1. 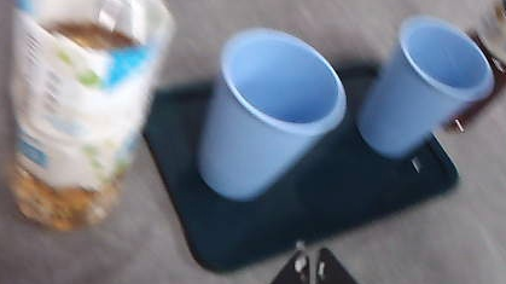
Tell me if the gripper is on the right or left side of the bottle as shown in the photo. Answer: right
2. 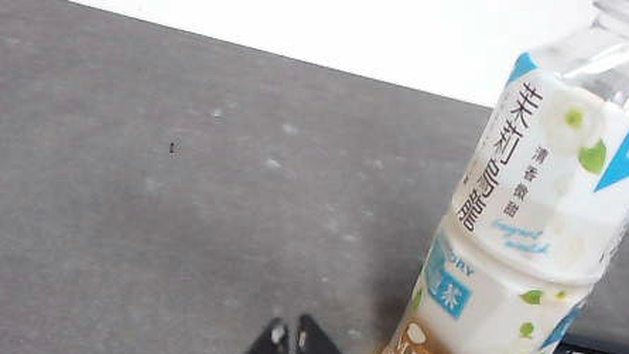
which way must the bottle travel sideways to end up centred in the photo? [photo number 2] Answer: left
